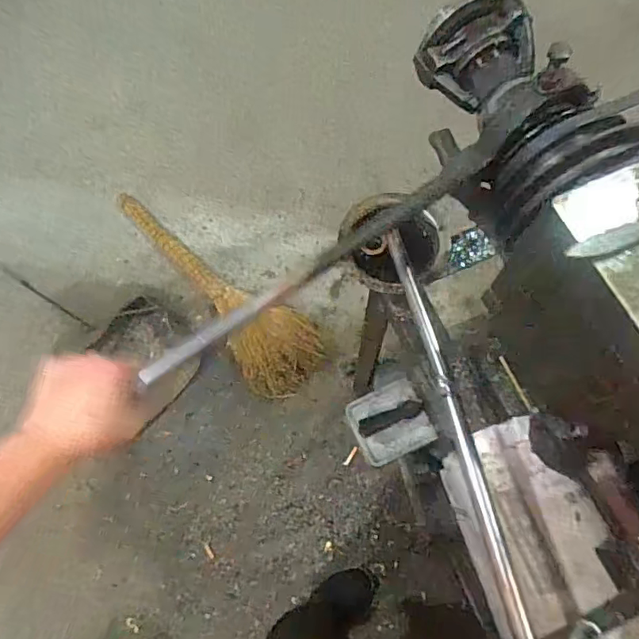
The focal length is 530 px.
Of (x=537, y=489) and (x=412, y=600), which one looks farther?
(x=412, y=600)

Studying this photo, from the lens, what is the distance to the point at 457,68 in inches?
20.12

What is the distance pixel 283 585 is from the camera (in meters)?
1.245

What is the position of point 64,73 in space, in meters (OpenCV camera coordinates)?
(-0.734, -0.709, 1.523)

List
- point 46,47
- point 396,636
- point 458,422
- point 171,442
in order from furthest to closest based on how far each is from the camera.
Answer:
point 46,47 > point 171,442 > point 396,636 > point 458,422

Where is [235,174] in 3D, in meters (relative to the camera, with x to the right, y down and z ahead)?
(-0.264, -0.454, 1.650)

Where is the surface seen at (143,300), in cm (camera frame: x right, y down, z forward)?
(-48.0, -5.3, 143.8)

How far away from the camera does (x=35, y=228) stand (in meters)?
1.503

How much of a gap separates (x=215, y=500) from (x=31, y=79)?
1.263 m

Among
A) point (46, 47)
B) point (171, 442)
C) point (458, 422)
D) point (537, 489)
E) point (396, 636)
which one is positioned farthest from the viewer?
point (46, 47)

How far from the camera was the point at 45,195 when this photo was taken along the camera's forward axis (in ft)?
4.855

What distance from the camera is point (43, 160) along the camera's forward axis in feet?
5.133

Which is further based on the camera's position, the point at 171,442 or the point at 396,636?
the point at 171,442

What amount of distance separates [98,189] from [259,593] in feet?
3.999

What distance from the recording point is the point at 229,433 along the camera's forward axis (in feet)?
4.433

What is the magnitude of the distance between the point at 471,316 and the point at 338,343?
838 millimetres

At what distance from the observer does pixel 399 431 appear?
2.236ft

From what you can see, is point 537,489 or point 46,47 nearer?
point 537,489

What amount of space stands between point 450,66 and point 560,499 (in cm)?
46.2

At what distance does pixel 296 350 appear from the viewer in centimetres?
136.6

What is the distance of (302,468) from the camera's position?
4.343ft

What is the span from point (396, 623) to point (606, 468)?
892 millimetres

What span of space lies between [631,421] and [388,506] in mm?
895
